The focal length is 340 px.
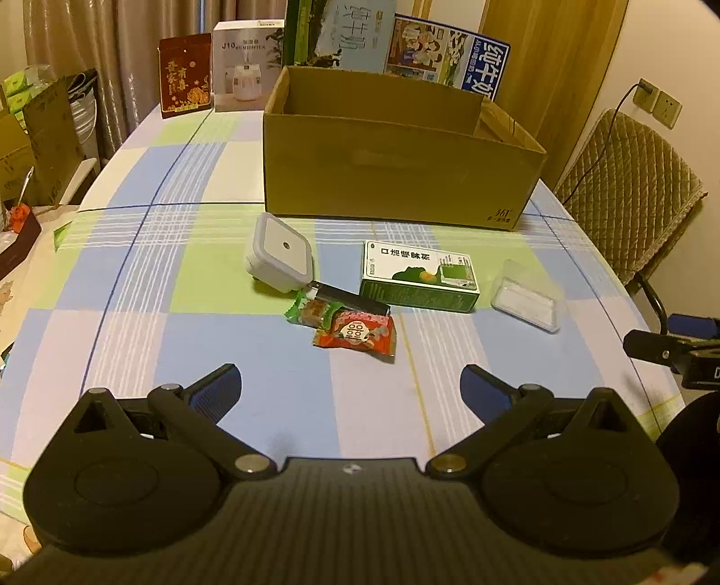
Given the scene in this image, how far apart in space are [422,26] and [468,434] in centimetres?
71.2

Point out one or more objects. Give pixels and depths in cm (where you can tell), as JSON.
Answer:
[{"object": "clear plastic tray", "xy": [526, 296]}, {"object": "red snack packet", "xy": [355, 335], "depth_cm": 27.2}, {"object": "open cardboard box", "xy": [396, 176], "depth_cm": 35.6}, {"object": "padded chair", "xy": [630, 189], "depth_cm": 66.2}, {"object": "green-wrapped sweet", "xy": [311, 310], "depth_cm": 28.7}]

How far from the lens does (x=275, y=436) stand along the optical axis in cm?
22.3

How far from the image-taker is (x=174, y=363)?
24.6 centimetres

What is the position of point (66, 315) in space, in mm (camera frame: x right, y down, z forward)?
(-292, 31, 250)

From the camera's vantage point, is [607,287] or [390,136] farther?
[607,287]

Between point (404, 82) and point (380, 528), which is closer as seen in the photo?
point (380, 528)

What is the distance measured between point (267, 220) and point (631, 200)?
937mm

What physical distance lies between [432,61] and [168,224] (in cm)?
61.2

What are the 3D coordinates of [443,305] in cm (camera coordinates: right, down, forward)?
(8.9, 1.9, 31.7)

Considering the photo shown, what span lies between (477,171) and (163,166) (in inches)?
17.48

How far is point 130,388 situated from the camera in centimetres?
22.3

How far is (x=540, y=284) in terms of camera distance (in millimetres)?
372

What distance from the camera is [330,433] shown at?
0.758ft

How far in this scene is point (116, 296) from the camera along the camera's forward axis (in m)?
0.277

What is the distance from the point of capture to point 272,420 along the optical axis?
0.231 meters

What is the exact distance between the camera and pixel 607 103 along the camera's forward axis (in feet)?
2.348

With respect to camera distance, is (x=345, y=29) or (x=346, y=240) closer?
(x=346, y=240)
